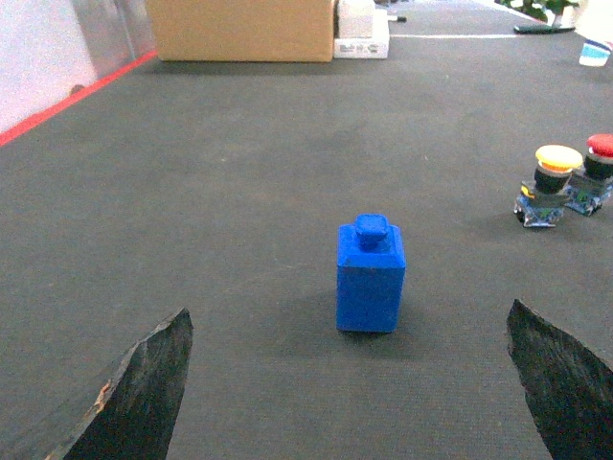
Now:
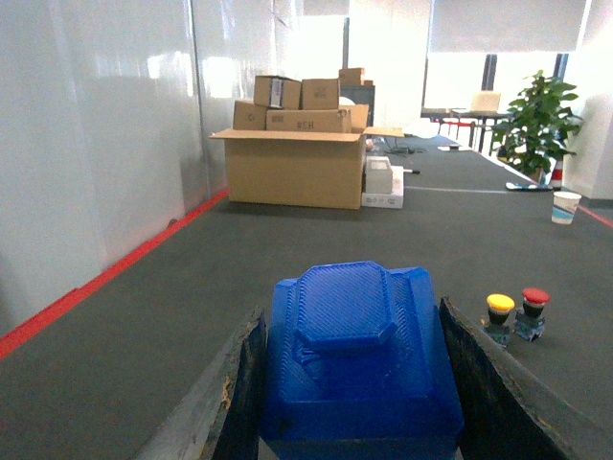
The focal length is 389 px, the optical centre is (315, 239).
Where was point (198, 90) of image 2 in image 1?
out of view
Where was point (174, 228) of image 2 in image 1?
[78, 96]
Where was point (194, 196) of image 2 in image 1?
[110, 56]
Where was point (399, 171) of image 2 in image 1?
[382, 13]
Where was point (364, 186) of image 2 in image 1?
[337, 30]
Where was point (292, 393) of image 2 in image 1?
moved
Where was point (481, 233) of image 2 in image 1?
[492, 81]
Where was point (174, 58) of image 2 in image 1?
out of view
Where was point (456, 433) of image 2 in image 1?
on the gripper
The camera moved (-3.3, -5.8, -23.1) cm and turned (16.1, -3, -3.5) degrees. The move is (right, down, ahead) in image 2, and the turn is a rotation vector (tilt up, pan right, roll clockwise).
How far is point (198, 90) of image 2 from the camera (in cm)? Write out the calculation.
In image 1: out of view, so can't triangulate
Estimated depth ≈ 132.6 cm
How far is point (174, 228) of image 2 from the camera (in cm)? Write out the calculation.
In image 1: (78, 96)
Lens distortion: small
Corrected for the turn = (78, 96) rotated by (-16.1, 3, 3.5) degrees = (124, 201)
Disparity in x = 124 - 174 = -50 px
Pixels from centre = 124 - 315 = -191 px
Depth = (focal length · move right - pixels from centre · move ahead) / disparity = (389 · (-3.3) - (-191) · (-23.1)) / (-50) = (-1283.7 - 4412.1) / (-50) = -5695.8 / (-50) = 113.9 cm
